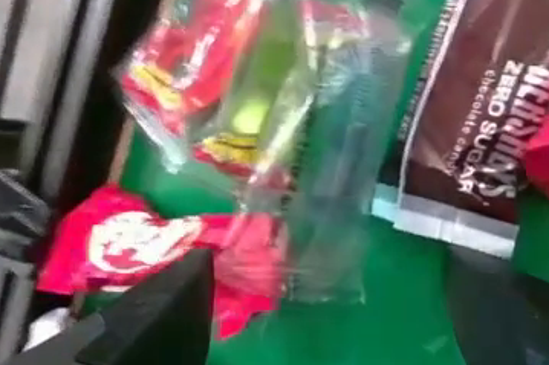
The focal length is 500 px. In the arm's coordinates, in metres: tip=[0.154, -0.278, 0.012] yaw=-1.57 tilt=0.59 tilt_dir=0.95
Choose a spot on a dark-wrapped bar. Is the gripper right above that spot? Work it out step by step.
Dark-wrapped bar: pixel (503, 77)
Where the gripper would land: (359, 257)
Error right in the image ≈ 0.032 m
Error up in the image ≈ 0.040 m
Image right, in the arm's axes = (cos(yaw), sin(yaw)) = (cos(-1.57), sin(-1.57)) = (0.001, -1.000)
Image up, in the arm's axes = (-sin(yaw), cos(yaw)) = (1.000, 0.001)
Move = error right × image right + error up × image up = 0.032 × (0.001, -1.000) + 0.040 × (1.000, 0.001) = (0.040, -0.032) m
Target = tip + move = (0.154, -0.278) + (0.040, -0.032) = (0.194, -0.310) m
Distance to move = √(0.040² + (-0.032)²) = 0.051 m
Lined up (within 0.02 m)? 0.051 ≥ 0.02, so no
